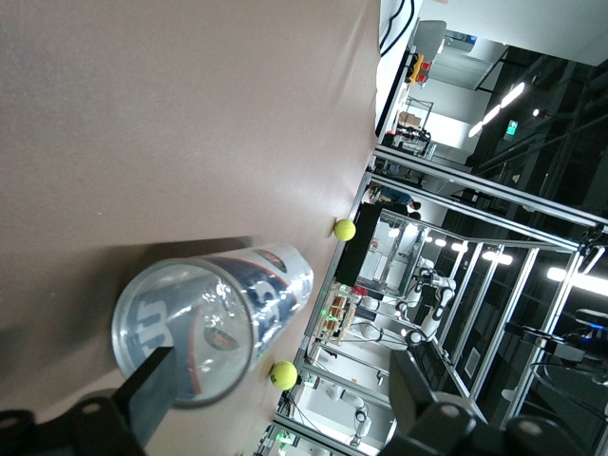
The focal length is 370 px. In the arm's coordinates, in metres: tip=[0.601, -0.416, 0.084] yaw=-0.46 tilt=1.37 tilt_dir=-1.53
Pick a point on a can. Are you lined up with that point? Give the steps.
Can: pixel (220, 308)
Spot straight below the gripper: (110, 297)
Offset right in the image ≈ 0.019 m
Offset up in the image ≈ -0.027 m
Image right, in the arm's axes = (cos(yaw), sin(yaw)) = (cos(-0.46), sin(-0.46)) = (0.896, -0.444)
Image up, in the arm's axes = (-sin(yaw), cos(yaw)) = (0.444, 0.896)
Move = offset right · image right + offset up · image up = 0.019 · (0.896, -0.444) + (-0.027) · (0.444, 0.896) = (0.005, -0.033) m
Target = tip + move = (0.601, -0.416) + (0.005, -0.033) = (0.606, -0.449) m
Distance to move = √(0.005² + (-0.033)²) = 0.033 m
Lined up (within 0.02 m)? 0.033 ≥ 0.02, so no
